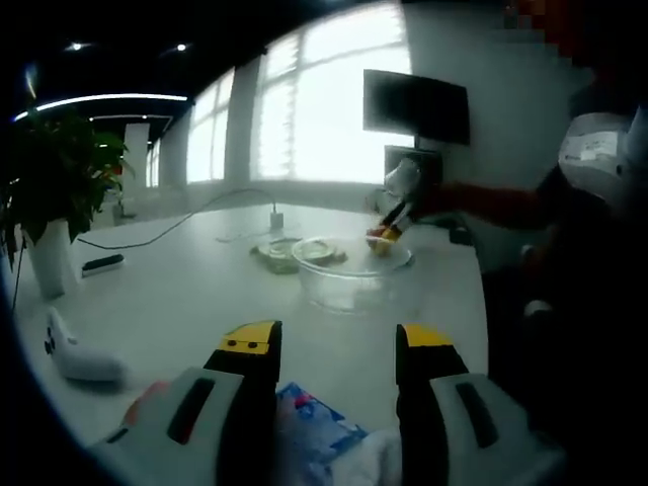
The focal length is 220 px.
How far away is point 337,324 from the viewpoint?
0.234 metres

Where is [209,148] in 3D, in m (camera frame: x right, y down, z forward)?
(-1.993, -1.414, 2.873)

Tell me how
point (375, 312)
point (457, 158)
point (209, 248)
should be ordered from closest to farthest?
point (375, 312), point (209, 248), point (457, 158)

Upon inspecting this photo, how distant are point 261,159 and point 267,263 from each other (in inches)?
83.38

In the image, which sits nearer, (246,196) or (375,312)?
(375,312)

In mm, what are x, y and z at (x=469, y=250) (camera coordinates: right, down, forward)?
(401, 45, 528)

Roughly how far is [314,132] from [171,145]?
4.538 meters

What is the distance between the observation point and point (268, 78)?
6.635 ft

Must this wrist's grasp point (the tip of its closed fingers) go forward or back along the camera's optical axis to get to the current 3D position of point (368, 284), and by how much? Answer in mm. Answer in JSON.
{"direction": "forward", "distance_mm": 100}

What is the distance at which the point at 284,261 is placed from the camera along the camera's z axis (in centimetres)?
38.4

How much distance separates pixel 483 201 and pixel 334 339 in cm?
41.8

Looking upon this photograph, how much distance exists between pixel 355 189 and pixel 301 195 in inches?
22.46

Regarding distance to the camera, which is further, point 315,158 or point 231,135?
point 231,135

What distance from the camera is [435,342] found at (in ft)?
0.275

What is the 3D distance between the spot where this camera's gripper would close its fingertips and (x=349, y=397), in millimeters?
80

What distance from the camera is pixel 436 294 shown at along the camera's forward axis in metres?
0.305

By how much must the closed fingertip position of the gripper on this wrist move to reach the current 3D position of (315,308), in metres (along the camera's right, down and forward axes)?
(-0.018, 0.045, 0.143)

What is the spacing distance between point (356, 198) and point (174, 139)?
4.933 metres

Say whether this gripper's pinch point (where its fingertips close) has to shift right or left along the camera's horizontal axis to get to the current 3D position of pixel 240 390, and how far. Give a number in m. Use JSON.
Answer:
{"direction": "left", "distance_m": 0.027}

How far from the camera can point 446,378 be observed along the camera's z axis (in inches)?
2.24

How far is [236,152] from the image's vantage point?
8.009 ft

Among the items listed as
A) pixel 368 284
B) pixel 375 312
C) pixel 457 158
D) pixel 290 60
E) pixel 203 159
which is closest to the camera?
pixel 368 284

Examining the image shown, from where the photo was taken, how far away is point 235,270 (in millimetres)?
361

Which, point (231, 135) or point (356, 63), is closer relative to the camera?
point (356, 63)

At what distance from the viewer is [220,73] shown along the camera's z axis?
2641mm

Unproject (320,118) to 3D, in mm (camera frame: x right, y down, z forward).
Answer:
(-99, -1061, 1755)

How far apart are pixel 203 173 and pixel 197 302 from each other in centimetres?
360.4
